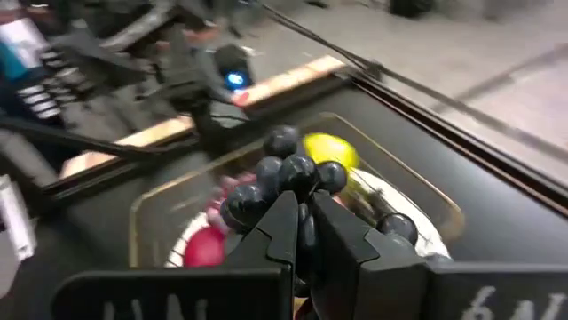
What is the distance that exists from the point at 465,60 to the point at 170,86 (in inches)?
95.47

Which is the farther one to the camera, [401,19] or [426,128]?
[401,19]

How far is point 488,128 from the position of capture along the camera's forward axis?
164.5 centimetres

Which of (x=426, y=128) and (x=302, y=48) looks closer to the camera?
(x=426, y=128)

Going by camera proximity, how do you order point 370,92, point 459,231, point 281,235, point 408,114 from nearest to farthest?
point 281,235, point 459,231, point 408,114, point 370,92

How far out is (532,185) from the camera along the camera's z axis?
1.236ft

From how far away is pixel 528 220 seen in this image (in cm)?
34.5

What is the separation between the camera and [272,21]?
13.449 ft

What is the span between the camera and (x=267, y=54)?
321.1cm

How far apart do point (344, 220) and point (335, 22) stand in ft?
12.633

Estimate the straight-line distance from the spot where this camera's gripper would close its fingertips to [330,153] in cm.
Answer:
22.8

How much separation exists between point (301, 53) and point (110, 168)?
106.69 inches

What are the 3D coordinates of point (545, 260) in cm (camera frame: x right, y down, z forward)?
(28.4, 11.1, 30.9)

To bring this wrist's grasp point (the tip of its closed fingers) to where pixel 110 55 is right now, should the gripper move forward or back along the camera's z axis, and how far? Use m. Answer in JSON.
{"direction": "forward", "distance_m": 0.136}

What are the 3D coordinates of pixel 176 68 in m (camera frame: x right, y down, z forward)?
(-0.196, -0.163, 0.531)

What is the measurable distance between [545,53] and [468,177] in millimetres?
2441

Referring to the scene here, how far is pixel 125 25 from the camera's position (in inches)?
11.06

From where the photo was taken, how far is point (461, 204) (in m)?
0.382

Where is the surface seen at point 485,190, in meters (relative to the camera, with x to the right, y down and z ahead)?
(0.277, 0.045, 0.389)

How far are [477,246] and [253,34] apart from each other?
4001 millimetres

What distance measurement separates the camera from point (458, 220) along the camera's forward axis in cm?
36.6

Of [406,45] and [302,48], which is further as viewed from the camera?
[302,48]

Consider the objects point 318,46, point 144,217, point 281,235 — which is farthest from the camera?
point 318,46

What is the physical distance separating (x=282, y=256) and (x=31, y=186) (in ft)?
2.220

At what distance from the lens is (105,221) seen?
0.515 metres

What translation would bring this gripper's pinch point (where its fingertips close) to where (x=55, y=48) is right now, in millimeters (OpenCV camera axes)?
(-208, -113, 139)

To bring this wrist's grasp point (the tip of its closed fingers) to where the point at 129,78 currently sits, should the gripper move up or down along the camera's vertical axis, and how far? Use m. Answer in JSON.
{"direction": "up", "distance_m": 0.088}
